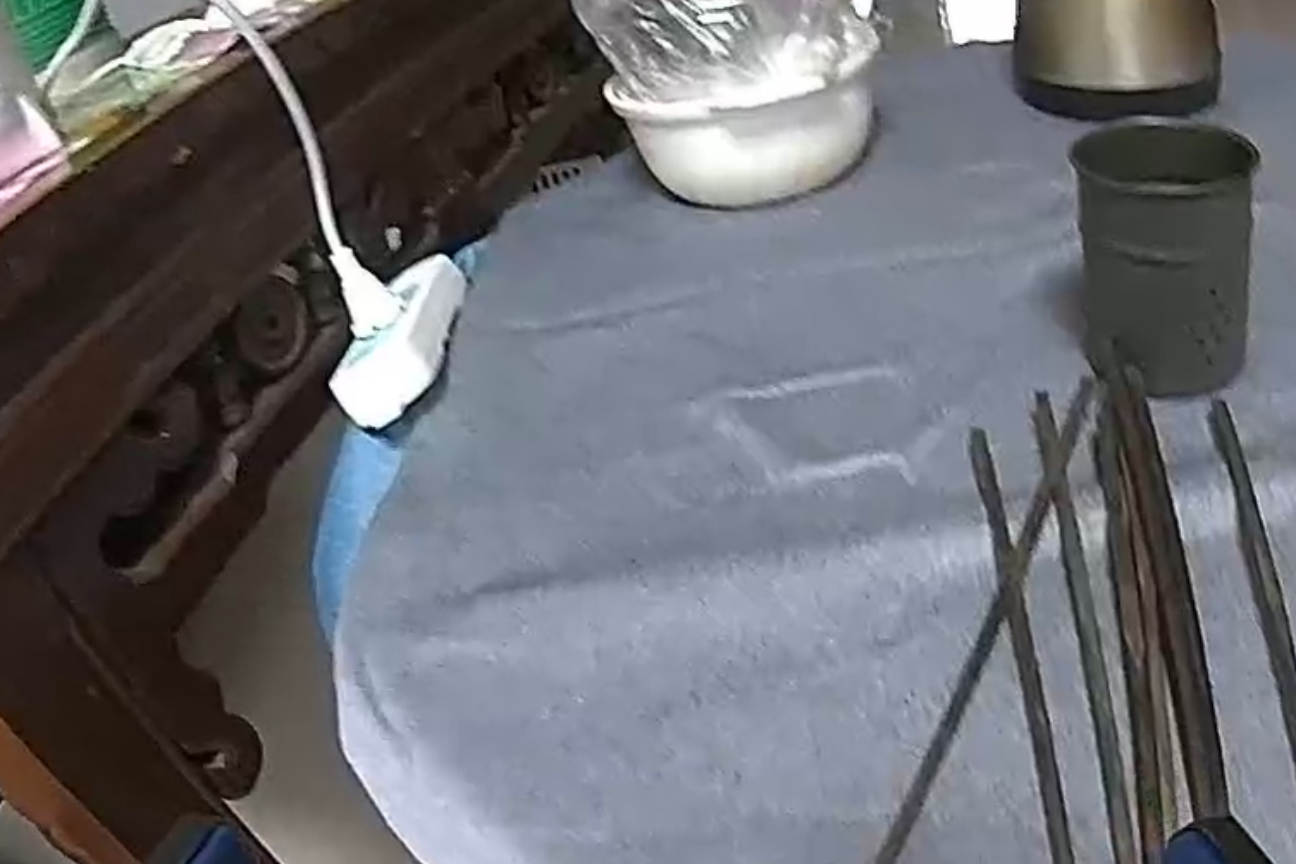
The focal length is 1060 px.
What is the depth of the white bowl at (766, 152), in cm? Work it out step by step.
Real size ≈ 15.0 cm
Opposite edges: (635, 146), (868, 138)
Size in pixels = √((868 - 635)² + (146 - 138)²) = 233 px
Depth = focal length × real size / size in pixels = 1060 × 15.0 / 233 = 68.2 cm
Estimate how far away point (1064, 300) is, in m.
0.496
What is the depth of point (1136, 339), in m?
0.413
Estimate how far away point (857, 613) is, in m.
0.371
